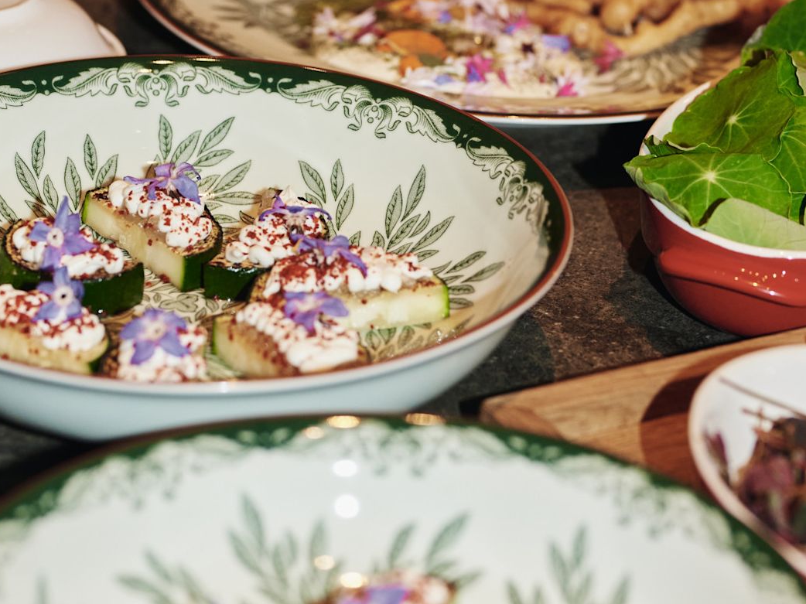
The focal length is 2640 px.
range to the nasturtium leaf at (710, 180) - 86 centimetres
